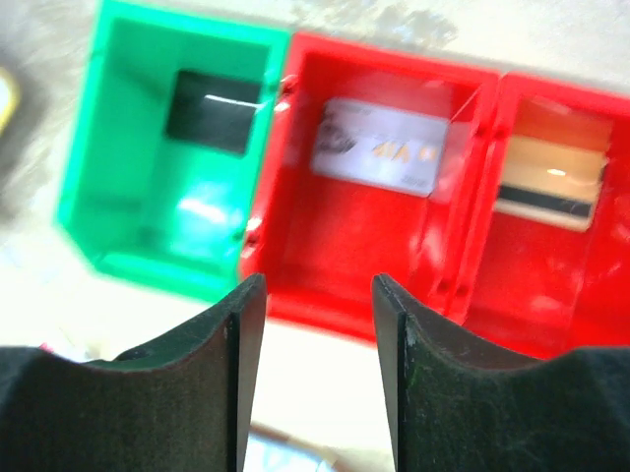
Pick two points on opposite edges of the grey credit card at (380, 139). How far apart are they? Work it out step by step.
Real size ≈ 5.9 cm
Edge pixels: (371, 184), (387, 107)
Size in pixels = sqrt((387 - 371)^2 + (184 - 107)^2) = 79 px
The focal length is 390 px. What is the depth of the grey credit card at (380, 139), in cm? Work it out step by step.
Distance = focal length * real size / size in pixels = 390 * 5.9 / 79 = 29.1 cm
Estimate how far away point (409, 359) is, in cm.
8.9
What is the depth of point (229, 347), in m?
0.090
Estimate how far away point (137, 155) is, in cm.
28.5
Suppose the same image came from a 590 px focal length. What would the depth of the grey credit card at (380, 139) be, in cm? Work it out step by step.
Distance = focal length * real size / size in pixels = 590 * 5.9 / 79 = 44.1 cm
